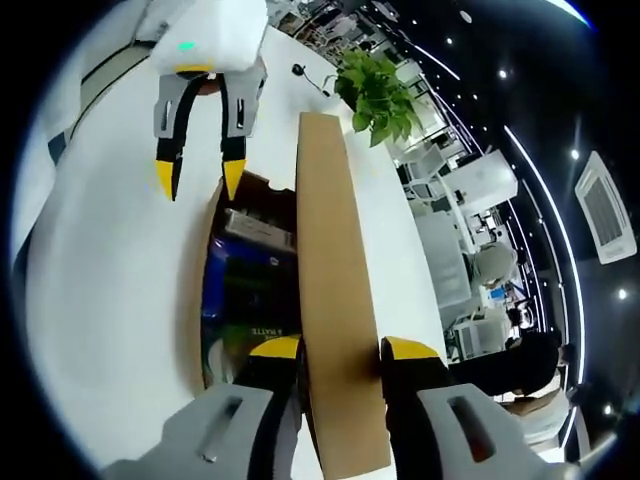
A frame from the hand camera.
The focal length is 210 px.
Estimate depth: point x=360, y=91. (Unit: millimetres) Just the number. 475
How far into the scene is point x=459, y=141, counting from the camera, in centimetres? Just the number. 431.2
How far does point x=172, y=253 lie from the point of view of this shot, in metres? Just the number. 0.219
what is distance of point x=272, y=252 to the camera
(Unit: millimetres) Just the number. 272
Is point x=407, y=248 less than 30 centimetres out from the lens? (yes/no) No.
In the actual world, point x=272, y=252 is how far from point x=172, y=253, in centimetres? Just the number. 14.2
